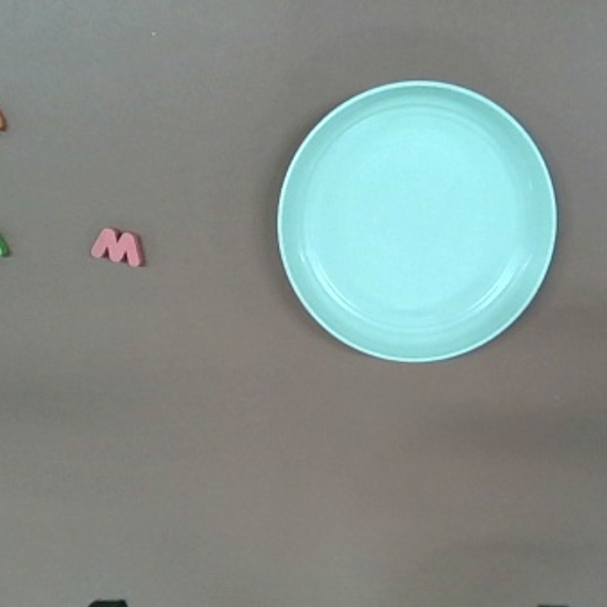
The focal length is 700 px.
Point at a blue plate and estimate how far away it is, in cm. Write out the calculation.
Location: (418, 196)
Edges: (417, 81), (417, 360)
Apparent size = 360 - 81 = 279 px
Real size ≈ 19.8 cm
Depth = focal length · real size / apparent size = 700 · 19.8 / 279 = 49.7 cm
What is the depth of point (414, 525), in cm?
60.7
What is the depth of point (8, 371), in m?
0.550
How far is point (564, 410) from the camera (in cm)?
57.1
